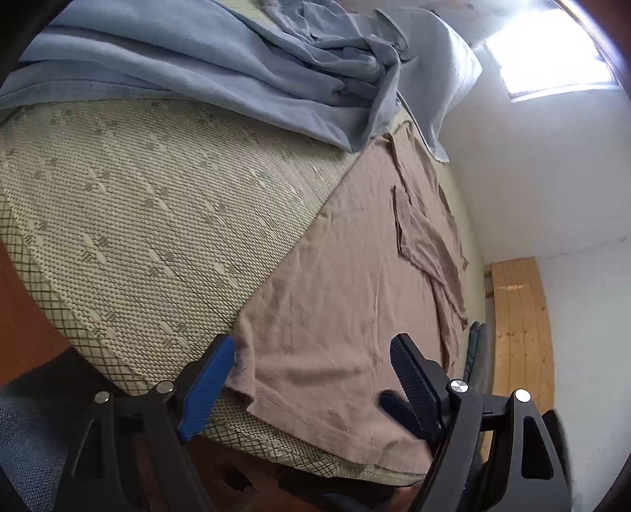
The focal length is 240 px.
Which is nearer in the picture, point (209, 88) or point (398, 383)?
point (209, 88)

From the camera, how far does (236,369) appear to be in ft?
0.43

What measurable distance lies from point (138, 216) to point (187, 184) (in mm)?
38

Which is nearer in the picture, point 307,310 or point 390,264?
point 307,310

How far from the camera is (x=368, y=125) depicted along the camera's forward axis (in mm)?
247

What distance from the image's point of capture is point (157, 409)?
67 mm

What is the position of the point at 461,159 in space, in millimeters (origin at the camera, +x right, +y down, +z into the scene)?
(895, -670, 1122)

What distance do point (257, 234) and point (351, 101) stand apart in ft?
0.82

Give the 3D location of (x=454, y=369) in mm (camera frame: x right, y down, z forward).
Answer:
(328, 222, 454)

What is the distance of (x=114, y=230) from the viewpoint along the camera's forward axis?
0.313ft

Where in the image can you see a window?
[552, 63]

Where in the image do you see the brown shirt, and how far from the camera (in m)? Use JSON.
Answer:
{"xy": [335, 299], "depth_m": 0.206}

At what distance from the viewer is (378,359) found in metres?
0.24

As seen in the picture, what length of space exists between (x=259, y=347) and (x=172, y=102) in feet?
0.61

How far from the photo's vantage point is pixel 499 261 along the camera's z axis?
1430mm

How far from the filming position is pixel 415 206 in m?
0.40

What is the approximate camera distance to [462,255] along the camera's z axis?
67.9cm

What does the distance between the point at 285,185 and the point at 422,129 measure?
31.39 inches

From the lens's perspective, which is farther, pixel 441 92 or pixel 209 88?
pixel 441 92
